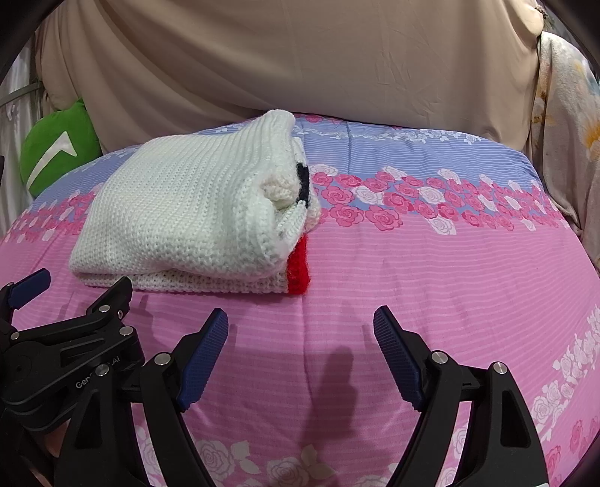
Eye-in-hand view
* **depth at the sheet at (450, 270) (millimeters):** 164
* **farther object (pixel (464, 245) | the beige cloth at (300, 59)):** beige cloth at (300, 59)
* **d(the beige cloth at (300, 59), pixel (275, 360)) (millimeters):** 461
